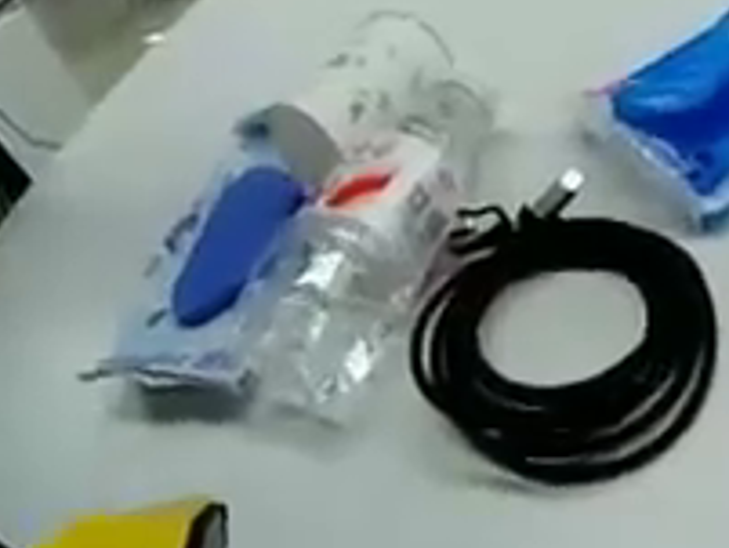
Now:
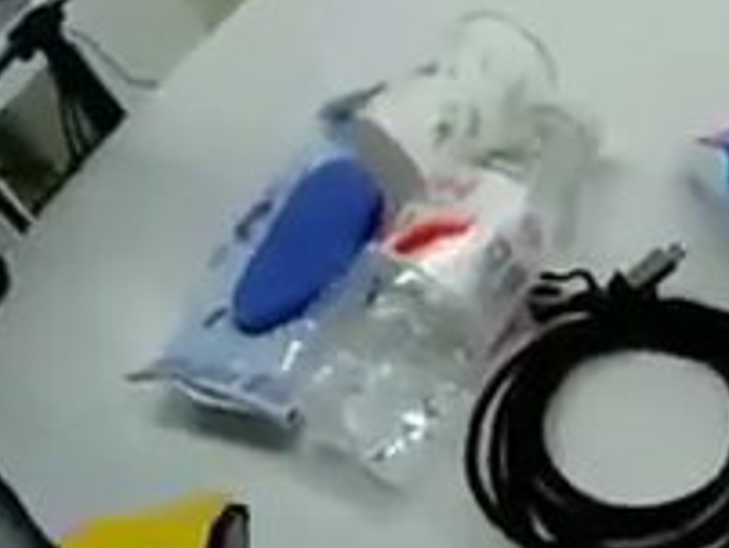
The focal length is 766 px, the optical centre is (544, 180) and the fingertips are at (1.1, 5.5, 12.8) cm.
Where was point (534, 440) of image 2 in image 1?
[471, 351]
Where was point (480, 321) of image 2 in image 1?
[408, 263]
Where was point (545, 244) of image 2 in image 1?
[459, 191]
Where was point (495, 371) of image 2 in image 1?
[423, 308]
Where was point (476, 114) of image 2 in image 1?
[385, 95]
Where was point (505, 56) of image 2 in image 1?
[408, 46]
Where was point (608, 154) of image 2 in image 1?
[503, 126]
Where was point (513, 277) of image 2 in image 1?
[433, 222]
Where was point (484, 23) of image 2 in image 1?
[386, 21]
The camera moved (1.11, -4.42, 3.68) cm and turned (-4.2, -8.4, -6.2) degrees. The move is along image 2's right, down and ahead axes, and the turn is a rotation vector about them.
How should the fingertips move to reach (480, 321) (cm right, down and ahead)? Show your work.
In image 1: (408, 263)
Lens distortion: small
With the camera's turn undone = (408, 263) rotated by (4.2, 8.4, 6.2) degrees = (517, 197)
Parallax in y = 197 − 321 = -124 px
Pixels from centre = 197 − 180 = 17 px
Depth = (focal length × move down − pixels from centre × move ahead) / parallax = (766 × (-4.42) − 17 × 3.68) / (-124) = (-3385.72 − 62.56) / (-124) = -3448.28 / (-124) = 27.8 cm
Right of the camera = (x − centre x) × depth / focal length = (480 − 544) × 27.8 / 766 = -2.3 cm
Down from the camera = (y − centre y) × depth / focal length = (321 − 180) × 27.8 / 766 = 5.1 cm
From the fingertips = (right, down, depth) − fingertips = (-2.3, 5.1, 27.8) − (1.1, 5.5, 12.8) = (-3.4, -0.4, 15.0) cm
Between the fingers? no
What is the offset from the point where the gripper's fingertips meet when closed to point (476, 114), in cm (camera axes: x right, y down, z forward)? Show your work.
In image 1: (385, 95)
Lens distortion: small
With the camera's turn undone = (385, 95) rotated by (4.2, 8.4, 6.2) degrees = (511, 29)
Parallax in y = 29 − 114 = -85 px
Pixels from centre = 29 − 180 = -151 px
Depth = (focal length × move down − pixels from centre × move ahead) / parallax = (766 × (-4.42) − (-151) × 3.68) / (-85) = (-3385.72 − (-555.68)) / (-85) = -2830.04 / (-85) = 33.3 cm
Right of the camera = (x − centre x) × depth / focal length = (476 − 544) × 33.3 / 766 = -3.0 cm
Down from the camera = (y − centre y) × depth / focal length = (114 − 180) × 33.3 / 766 = -2.9 cm
From the fingertips = (right, down, depth) − fingertips = (-3.0, -2.9, 33.3) − (1.1, 5.5, 12.8) = (-4.1, -8.4, 20.5) cm
Between the fingers? no
